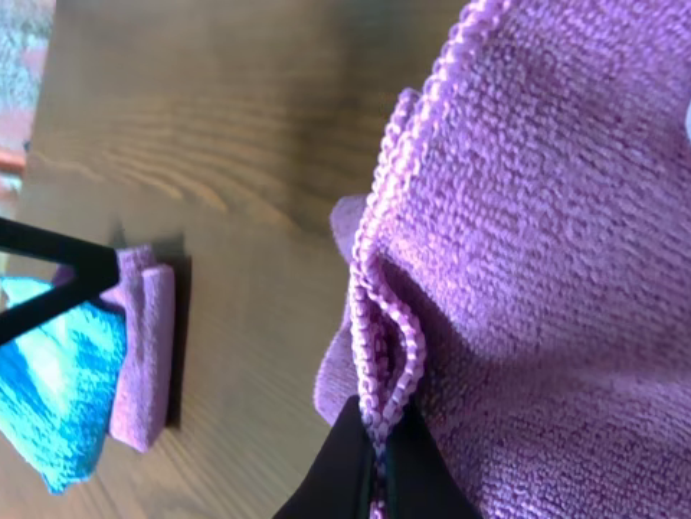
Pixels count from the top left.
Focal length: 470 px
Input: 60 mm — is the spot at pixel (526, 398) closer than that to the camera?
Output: No
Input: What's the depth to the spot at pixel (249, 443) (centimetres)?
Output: Around 27.2 cm
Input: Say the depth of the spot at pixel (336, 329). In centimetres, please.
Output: Around 23.4 cm
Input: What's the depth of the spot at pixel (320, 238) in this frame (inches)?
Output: Around 9.9 in
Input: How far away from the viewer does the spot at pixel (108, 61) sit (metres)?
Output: Around 0.490 m
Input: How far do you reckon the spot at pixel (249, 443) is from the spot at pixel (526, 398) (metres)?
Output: Around 0.204 m
